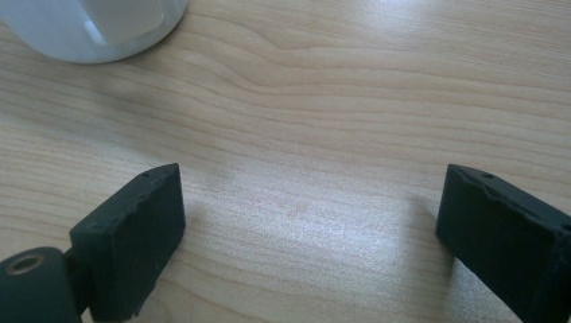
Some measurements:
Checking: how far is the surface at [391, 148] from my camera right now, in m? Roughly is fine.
0.12 metres
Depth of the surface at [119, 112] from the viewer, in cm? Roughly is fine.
12 centimetres
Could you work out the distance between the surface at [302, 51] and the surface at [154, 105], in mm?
72 millimetres
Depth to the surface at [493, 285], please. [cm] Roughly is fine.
7 centimetres
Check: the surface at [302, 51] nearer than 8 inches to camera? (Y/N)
Y
